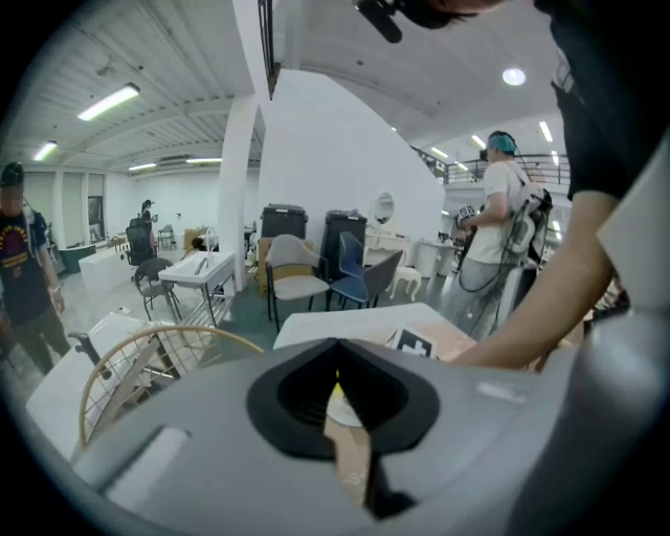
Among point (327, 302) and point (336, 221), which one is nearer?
point (327, 302)

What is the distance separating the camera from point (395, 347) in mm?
186

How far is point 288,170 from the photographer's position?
2.251 m

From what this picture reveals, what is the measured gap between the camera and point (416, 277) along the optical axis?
6.290 feet

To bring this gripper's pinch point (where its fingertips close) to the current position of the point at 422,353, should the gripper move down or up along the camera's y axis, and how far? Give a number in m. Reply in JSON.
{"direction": "down", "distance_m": 0.071}

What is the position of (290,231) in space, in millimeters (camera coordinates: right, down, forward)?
(-559, -369, 1872)

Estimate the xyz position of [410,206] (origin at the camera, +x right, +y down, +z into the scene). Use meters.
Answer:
(1.630, -1.207, 3.162)

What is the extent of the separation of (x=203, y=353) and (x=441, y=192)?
5022mm

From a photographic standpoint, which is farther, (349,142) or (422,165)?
(422,165)

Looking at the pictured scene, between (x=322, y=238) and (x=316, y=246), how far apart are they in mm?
509

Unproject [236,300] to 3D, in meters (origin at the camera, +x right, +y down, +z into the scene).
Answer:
(-1.160, 0.454, 1.625)

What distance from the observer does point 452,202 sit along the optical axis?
17.094ft

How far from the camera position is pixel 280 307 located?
1.611 meters

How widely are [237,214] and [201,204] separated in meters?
3.886

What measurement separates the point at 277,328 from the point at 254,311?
0.509 meters

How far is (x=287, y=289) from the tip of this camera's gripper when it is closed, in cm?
108.7

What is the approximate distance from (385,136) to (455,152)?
6782mm

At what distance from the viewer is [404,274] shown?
6.317 ft

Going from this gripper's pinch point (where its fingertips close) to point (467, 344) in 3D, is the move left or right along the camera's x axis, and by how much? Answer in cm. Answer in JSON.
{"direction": "right", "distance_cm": 44.1}

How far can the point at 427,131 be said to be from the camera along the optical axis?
204.66 inches

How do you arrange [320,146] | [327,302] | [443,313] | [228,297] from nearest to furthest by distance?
[327,302] → [228,297] → [443,313] → [320,146]

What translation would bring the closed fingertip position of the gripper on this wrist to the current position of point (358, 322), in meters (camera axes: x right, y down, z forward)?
(0.070, 0.162, 0.421)

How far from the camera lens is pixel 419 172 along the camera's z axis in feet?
9.768

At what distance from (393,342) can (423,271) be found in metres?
3.545

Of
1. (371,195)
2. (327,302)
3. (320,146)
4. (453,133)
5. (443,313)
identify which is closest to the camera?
(327,302)

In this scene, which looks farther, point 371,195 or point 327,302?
point 371,195

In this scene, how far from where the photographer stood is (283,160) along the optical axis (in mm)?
2186
